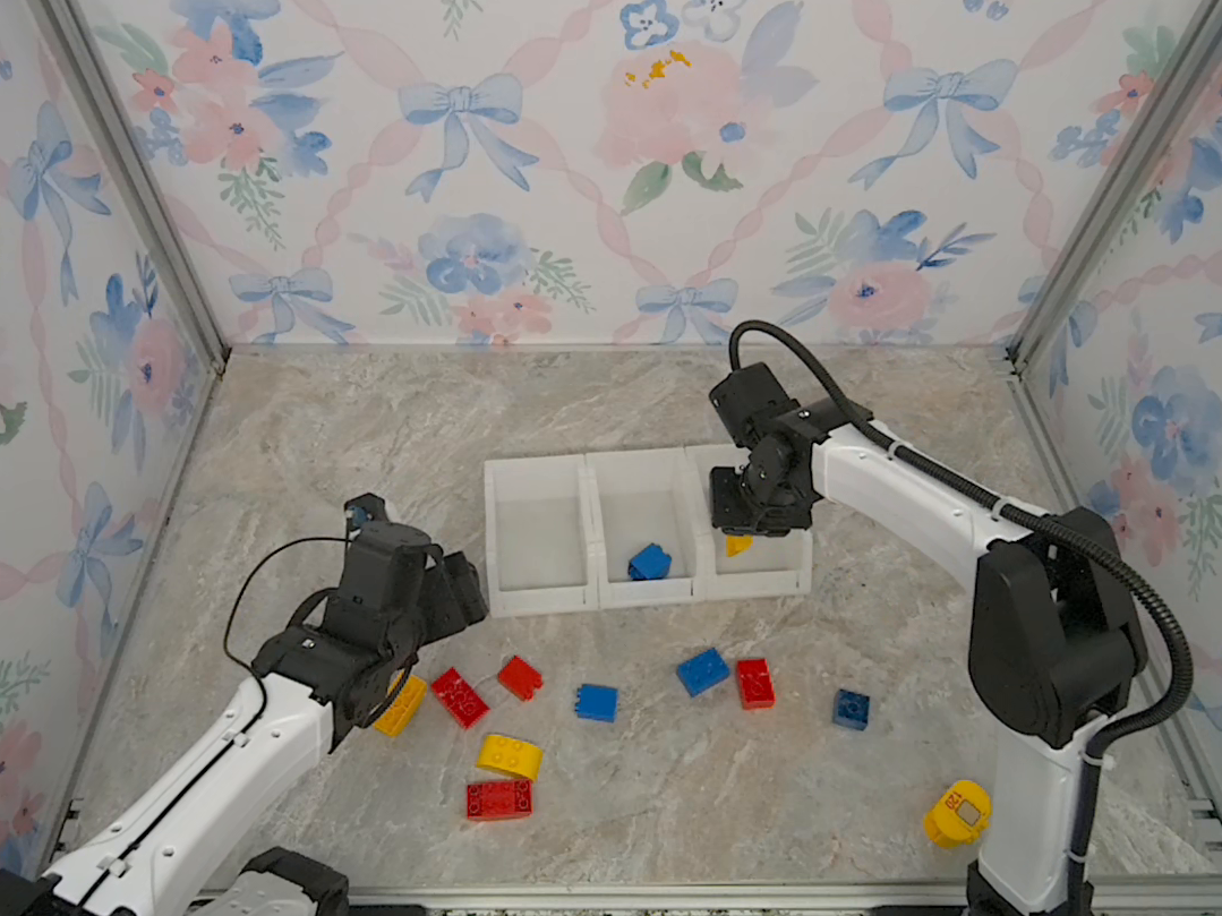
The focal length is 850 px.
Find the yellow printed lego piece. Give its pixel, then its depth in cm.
(958, 819), 80.1 cm
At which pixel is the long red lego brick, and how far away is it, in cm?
(462, 700), 88.9 cm
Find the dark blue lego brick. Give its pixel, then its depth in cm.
(852, 710), 88.2 cm
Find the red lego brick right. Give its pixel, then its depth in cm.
(753, 675), 91.1 cm
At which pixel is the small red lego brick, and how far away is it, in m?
(515, 674), 0.917 m
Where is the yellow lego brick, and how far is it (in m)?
(523, 758), 0.853 m
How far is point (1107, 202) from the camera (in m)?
1.046
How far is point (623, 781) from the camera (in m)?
0.853
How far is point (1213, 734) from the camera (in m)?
0.916
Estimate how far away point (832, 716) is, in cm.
89.3
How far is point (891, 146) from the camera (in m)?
1.023
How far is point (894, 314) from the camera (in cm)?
122.4
